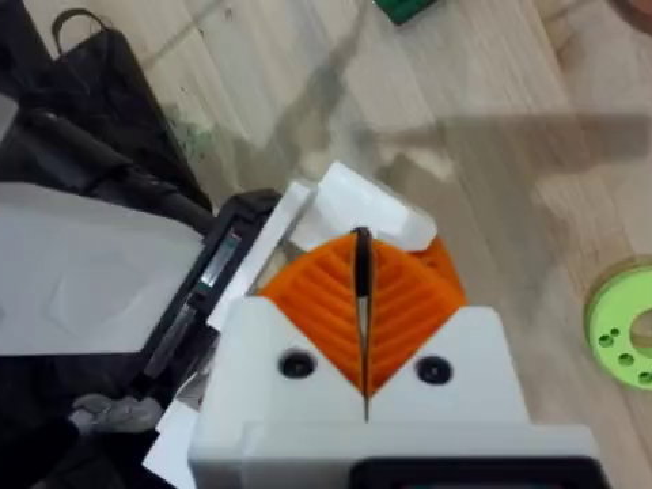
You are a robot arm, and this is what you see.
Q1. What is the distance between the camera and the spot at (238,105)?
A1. ~39.6 centimeters

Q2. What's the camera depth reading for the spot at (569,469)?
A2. ~8.5 centimeters

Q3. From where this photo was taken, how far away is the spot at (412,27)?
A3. ~35.0 centimeters

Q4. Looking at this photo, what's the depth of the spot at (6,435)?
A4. ~194.3 centimeters

